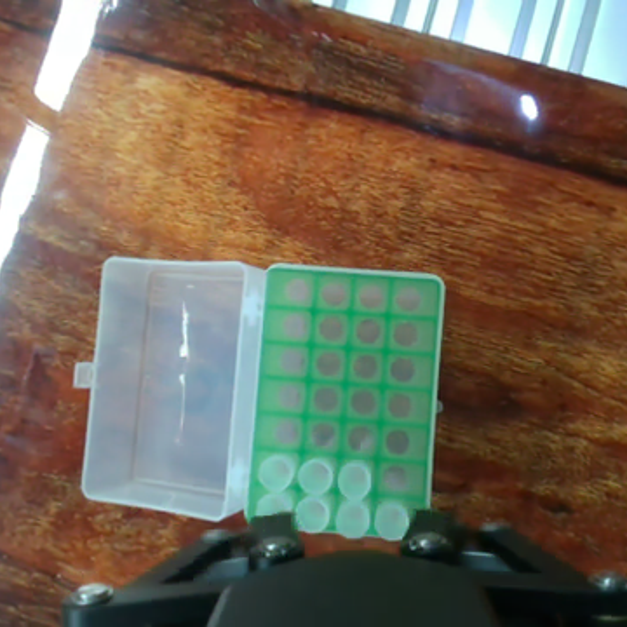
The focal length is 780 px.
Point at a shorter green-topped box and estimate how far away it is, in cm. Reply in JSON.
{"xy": [350, 347], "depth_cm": 36.9}
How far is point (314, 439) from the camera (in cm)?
36.6
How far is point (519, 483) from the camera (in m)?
0.499
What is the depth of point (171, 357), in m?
0.442
